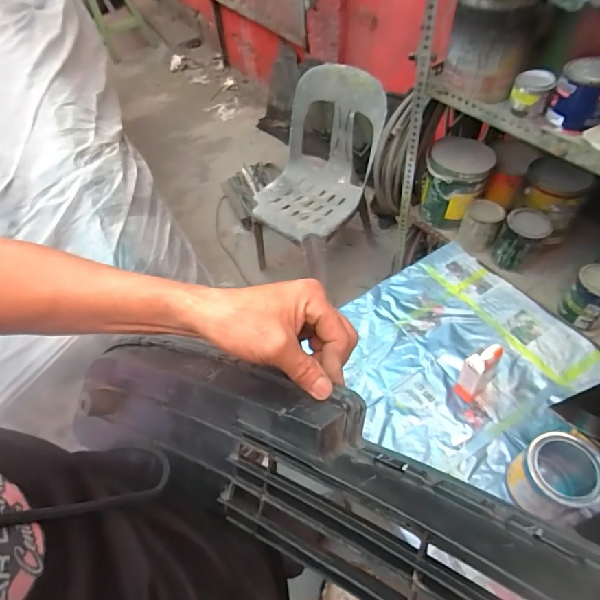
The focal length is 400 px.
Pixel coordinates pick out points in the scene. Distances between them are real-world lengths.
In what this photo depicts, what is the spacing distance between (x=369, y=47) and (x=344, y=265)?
35.69 inches

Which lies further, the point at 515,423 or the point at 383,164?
the point at 383,164

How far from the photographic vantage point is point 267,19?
2.080m

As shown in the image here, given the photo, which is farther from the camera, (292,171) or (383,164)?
(292,171)

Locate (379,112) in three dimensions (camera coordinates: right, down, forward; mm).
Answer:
(252, -595, 1279)

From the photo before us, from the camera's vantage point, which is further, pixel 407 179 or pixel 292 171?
pixel 292 171

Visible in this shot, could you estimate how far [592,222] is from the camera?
1.119 metres

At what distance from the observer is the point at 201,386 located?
1.214 ft

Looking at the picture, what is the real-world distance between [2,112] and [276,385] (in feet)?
4.168

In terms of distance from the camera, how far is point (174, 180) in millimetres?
2310

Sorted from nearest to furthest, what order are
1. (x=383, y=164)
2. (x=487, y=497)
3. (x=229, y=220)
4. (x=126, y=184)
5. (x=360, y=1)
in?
(x=487, y=497) → (x=126, y=184) → (x=383, y=164) → (x=360, y=1) → (x=229, y=220)

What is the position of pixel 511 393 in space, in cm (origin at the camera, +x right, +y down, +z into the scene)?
(40.6, 17.8, 77.1)

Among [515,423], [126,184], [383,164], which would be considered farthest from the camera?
[383,164]

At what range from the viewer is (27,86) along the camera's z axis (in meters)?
1.142

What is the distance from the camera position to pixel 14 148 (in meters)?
1.015

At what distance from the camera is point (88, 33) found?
144.8 centimetres

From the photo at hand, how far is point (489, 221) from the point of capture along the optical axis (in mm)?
1045

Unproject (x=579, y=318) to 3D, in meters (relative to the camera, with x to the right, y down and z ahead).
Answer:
(0.635, 0.041, 0.916)

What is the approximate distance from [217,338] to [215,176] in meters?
2.023

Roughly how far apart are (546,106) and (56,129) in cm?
118.2

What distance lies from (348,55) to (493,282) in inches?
53.47

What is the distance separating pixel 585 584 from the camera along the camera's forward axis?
0.681ft

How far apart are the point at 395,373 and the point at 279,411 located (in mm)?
554
